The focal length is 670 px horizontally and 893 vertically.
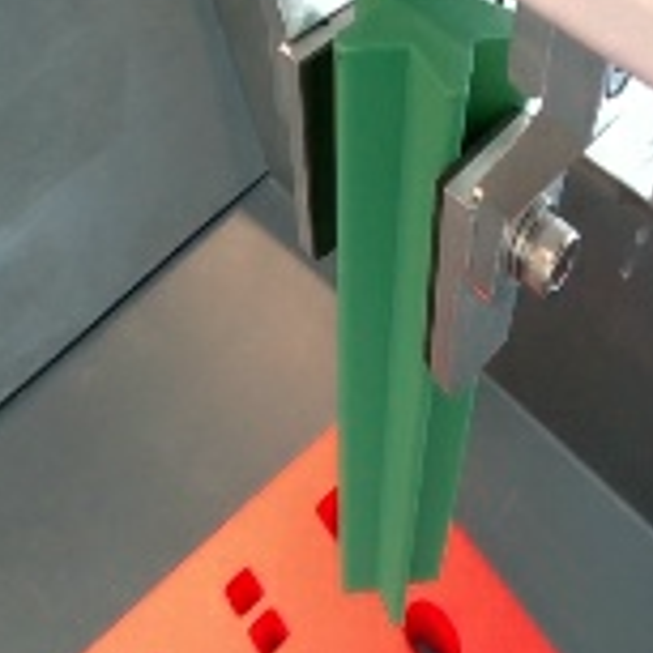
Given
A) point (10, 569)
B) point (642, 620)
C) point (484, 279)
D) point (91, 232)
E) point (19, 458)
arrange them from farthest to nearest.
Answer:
point (91, 232) > point (19, 458) > point (10, 569) > point (642, 620) > point (484, 279)

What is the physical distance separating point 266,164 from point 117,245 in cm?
14.5

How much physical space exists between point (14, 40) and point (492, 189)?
518 millimetres

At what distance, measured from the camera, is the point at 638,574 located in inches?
16.96

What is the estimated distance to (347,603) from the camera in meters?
0.381

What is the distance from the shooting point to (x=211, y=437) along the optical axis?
497 mm

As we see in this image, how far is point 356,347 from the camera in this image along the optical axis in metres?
0.163

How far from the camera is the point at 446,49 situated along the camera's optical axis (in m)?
0.119

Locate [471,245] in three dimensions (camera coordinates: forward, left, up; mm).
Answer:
(118, -26, 11)

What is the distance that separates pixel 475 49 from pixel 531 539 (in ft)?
1.240

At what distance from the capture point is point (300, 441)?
0.492 metres

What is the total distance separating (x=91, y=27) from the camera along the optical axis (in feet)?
1.836

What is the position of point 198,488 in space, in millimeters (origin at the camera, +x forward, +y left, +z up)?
(477, 91, -88)

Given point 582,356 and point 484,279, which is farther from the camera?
point 582,356

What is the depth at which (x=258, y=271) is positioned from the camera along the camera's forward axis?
1.877ft

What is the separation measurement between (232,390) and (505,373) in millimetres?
209

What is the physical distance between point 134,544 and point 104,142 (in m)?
0.249

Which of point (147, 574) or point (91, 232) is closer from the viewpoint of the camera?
point (147, 574)

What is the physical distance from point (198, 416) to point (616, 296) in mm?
303

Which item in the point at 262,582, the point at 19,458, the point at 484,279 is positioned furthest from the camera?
the point at 19,458

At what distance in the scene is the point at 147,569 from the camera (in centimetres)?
44.9

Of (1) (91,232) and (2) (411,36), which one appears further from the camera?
(1) (91,232)

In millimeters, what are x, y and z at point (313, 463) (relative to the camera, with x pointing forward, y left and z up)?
(427, 8, -66)
